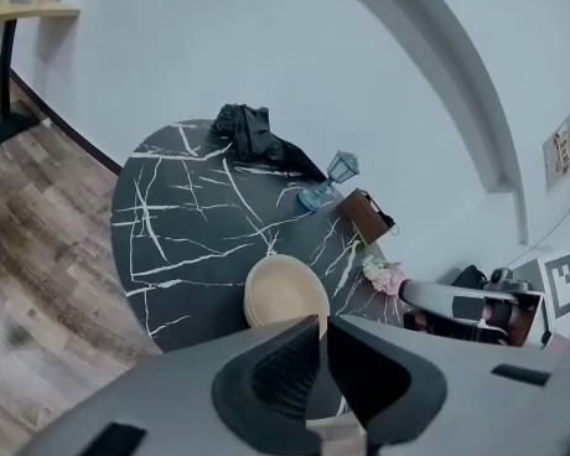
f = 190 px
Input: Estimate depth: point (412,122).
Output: 60 cm
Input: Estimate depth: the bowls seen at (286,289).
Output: 27 cm
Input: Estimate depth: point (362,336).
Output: 7 cm
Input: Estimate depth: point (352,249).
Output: 53 cm
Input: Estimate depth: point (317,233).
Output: 46 cm
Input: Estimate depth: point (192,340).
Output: 18 cm
